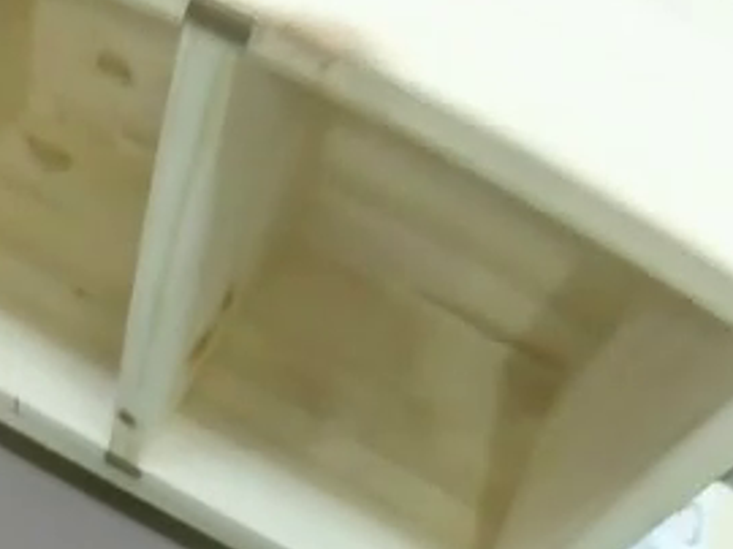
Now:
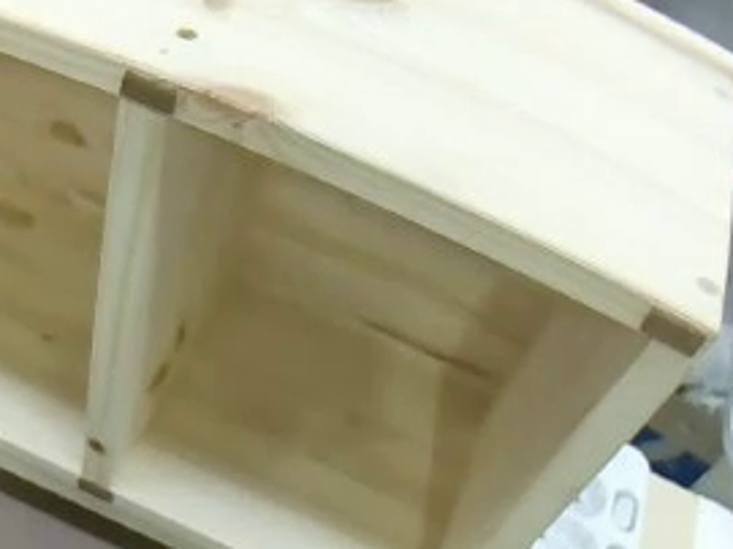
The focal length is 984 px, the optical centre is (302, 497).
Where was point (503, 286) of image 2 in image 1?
[588, 270]
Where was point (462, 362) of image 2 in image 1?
[529, 348]
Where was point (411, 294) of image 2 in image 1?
[480, 270]
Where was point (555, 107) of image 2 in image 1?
[683, 78]
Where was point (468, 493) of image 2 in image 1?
[529, 492]
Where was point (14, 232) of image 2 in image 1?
[50, 173]
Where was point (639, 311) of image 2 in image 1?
out of view
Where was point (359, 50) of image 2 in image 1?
out of view
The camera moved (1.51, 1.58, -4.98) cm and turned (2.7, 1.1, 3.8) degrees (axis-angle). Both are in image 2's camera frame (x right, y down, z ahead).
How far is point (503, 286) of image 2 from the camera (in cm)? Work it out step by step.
Same point in image 1: (588, 270)
Lens distortion: too large to triangulate
Depth ~ 55.3 cm
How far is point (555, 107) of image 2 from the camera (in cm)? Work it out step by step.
Same point in image 1: (683, 78)
Lens distortion: too large to triangulate
Depth ~ 34.5 cm
